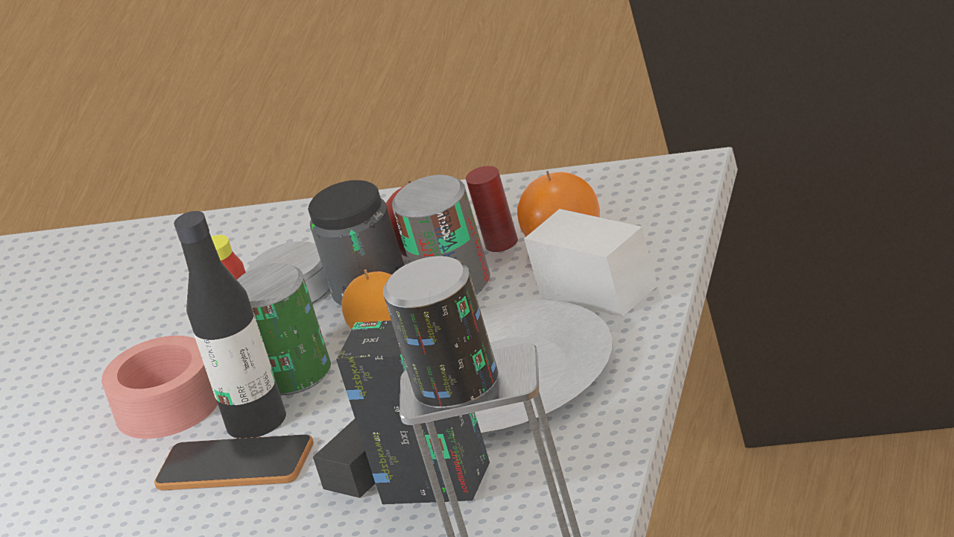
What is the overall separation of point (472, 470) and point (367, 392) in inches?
4.94

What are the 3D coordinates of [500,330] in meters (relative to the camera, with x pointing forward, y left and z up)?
(3.928, -0.023, -0.059)

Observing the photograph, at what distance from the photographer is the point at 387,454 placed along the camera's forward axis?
3.698 meters

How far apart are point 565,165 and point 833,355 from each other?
36.83 inches

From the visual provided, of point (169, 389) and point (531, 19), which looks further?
point (531, 19)

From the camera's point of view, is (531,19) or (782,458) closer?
(782,458)

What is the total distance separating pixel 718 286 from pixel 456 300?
5.465 feet

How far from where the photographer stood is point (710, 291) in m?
5.008

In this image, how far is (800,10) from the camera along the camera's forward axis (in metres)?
4.768

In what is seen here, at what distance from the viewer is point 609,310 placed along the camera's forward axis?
12.852ft

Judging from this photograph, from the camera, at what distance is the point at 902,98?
4808 millimetres

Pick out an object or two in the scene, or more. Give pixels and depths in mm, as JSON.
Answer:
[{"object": "jar", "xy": [352, 233], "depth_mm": 3993}]

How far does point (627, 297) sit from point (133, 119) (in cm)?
253.2

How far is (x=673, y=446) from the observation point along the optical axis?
5.177 meters

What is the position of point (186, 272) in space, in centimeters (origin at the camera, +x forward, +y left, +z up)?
(419.6, 30.0, -0.4)

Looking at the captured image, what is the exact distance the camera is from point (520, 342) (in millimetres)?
3907

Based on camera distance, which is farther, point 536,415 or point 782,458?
point 782,458

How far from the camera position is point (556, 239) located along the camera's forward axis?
3927 millimetres
